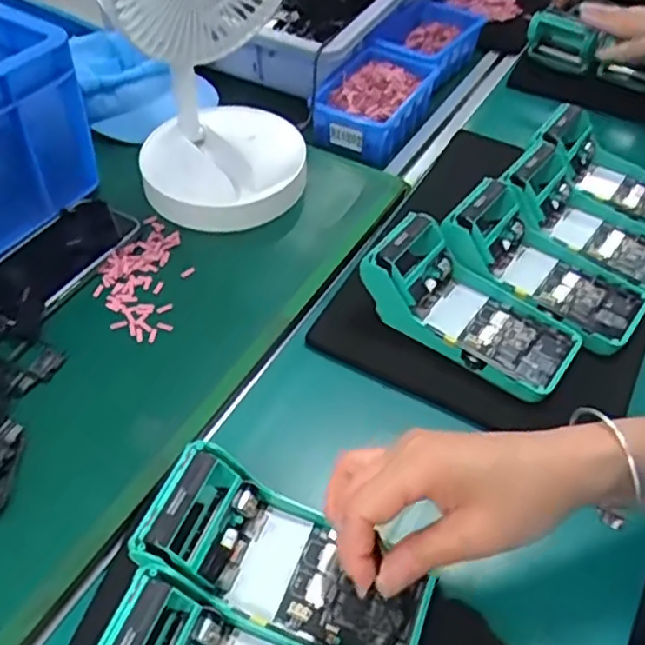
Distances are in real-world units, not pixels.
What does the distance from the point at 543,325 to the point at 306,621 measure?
29.6cm

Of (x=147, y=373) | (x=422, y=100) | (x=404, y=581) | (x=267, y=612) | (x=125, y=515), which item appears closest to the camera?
(x=404, y=581)

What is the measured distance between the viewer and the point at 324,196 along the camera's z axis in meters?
0.669

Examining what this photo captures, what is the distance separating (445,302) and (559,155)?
18.1 centimetres

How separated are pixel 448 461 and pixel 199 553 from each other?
0.161m

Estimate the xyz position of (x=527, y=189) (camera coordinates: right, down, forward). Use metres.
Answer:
(0.178, -0.116, 0.579)

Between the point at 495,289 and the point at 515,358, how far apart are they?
2.62 inches

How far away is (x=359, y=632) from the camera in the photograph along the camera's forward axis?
1.266ft

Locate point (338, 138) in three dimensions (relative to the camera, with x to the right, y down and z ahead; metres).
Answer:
(0.017, -0.197, 0.712)

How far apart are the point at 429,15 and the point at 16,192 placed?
21.54 inches

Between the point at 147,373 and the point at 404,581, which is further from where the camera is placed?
the point at 147,373

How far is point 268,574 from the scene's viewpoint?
1.342 feet

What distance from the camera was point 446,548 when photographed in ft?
1.092

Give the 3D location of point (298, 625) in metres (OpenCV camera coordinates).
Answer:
(-0.014, 0.177, 0.389)

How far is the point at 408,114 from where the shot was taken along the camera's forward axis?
71.0 centimetres

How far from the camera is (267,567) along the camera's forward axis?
412 mm

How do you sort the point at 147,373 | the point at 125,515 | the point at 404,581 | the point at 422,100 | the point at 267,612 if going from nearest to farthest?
the point at 404,581
the point at 267,612
the point at 125,515
the point at 147,373
the point at 422,100

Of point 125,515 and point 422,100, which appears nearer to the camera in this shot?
point 125,515

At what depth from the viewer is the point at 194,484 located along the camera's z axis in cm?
38.6

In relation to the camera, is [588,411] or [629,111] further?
[629,111]

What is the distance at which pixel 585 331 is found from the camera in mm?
534

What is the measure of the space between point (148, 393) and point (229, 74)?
1.476 feet

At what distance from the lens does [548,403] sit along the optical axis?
49.5cm
